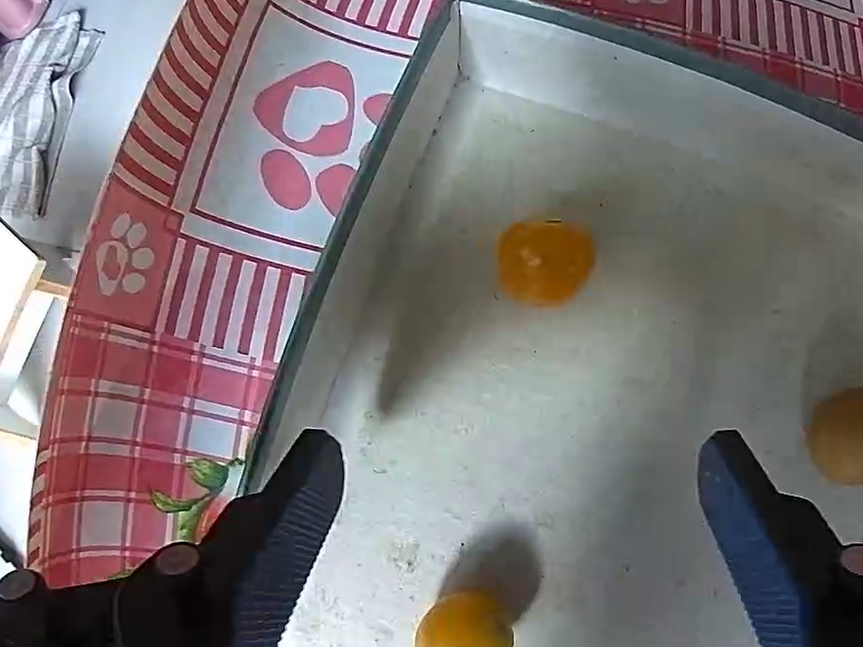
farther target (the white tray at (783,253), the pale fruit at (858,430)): the white tray
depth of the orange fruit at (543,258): 0.138 metres
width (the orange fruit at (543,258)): 0.023 metres
